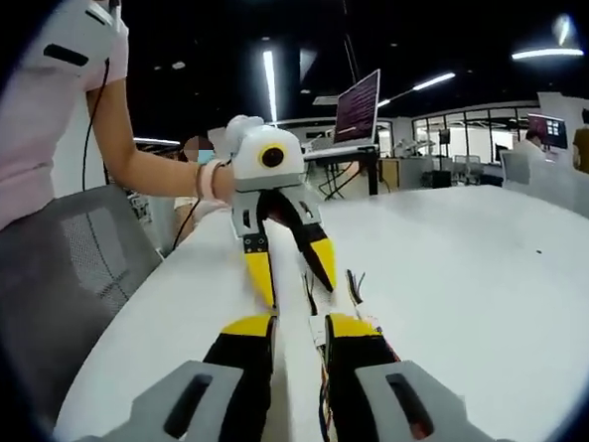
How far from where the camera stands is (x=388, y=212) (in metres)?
0.438

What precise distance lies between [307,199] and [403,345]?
0.575 ft

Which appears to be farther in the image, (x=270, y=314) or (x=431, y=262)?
(x=431, y=262)

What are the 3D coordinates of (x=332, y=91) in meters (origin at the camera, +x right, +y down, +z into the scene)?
(0.884, -3.073, 4.242)

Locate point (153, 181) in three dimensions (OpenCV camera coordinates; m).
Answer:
(-0.235, -0.067, 0.287)

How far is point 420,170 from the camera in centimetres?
447.3

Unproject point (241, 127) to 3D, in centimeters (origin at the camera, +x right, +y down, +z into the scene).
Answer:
(-5.8, -10.2, 20.8)

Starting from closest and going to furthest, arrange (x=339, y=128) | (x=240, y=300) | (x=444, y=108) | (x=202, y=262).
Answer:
(x=240, y=300) < (x=202, y=262) < (x=339, y=128) < (x=444, y=108)

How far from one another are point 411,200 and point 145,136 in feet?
18.449

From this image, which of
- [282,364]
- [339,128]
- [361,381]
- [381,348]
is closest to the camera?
[361,381]

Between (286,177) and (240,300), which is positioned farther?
(286,177)

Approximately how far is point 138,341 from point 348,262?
0.256 meters

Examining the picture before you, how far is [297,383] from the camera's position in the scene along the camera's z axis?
0.345 ft

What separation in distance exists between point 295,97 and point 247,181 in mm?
5111

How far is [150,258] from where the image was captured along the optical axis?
0.957 ft

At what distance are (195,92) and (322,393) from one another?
435.4 centimetres

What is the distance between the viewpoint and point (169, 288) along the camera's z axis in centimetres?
22.9

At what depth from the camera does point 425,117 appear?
483.0 centimetres

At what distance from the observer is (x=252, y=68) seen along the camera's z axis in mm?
2748

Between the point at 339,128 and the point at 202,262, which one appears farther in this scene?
the point at 339,128

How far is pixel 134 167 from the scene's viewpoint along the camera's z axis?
0.907 feet

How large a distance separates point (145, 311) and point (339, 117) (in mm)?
865

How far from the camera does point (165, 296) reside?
21.1cm
